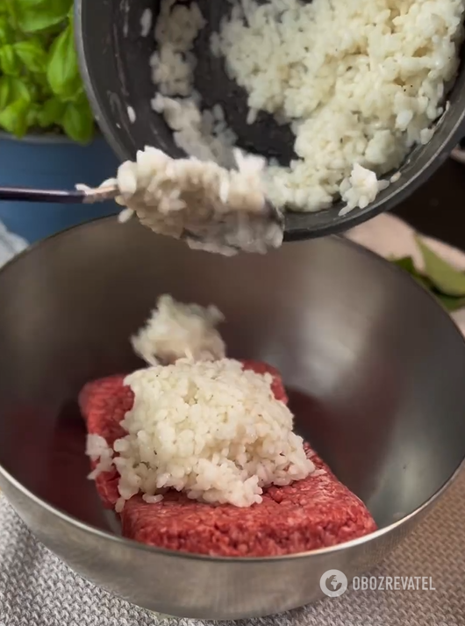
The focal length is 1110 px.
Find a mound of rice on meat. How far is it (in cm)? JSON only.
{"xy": [198, 420], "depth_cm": 59.0}
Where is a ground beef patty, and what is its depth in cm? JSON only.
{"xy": [226, 524], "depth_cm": 54.4}
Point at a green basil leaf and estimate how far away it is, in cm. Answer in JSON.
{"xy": [64, 67], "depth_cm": 63.1}
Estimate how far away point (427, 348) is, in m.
0.636
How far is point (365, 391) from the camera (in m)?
0.667
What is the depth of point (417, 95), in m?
0.583
